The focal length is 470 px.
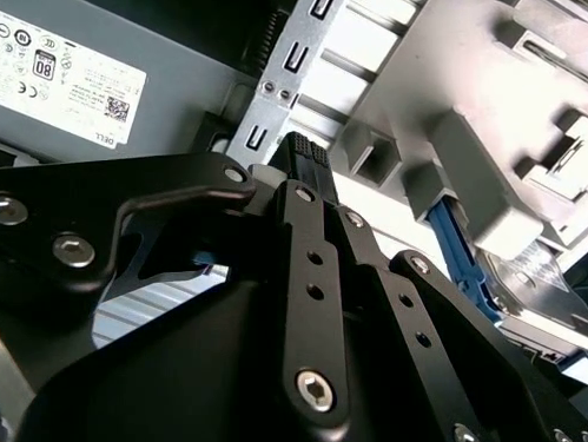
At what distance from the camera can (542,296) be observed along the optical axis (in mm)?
307

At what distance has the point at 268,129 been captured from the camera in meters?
0.191

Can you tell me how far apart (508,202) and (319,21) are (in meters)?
0.149

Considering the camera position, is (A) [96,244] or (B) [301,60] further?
(B) [301,60]

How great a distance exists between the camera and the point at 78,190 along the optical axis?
8.2 cm

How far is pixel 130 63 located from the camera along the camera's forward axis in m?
0.190

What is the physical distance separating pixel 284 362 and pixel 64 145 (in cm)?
19.1

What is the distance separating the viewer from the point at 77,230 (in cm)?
7.4

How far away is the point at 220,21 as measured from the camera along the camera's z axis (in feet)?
0.773

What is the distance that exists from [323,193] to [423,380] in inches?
2.76

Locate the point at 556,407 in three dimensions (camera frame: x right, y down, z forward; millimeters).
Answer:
(48, 34, 89)

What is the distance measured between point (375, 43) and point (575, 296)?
0.229 meters

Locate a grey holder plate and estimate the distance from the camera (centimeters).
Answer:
(418,21), 32.3 centimeters

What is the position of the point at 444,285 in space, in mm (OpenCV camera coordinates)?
(36, 16, 115)

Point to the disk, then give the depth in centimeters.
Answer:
(541, 299), 30.2 centimeters

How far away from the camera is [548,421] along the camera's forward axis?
0.084 metres

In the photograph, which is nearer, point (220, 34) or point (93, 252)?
point (93, 252)

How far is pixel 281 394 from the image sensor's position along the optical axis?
6.1 centimetres

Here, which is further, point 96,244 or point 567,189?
point 567,189
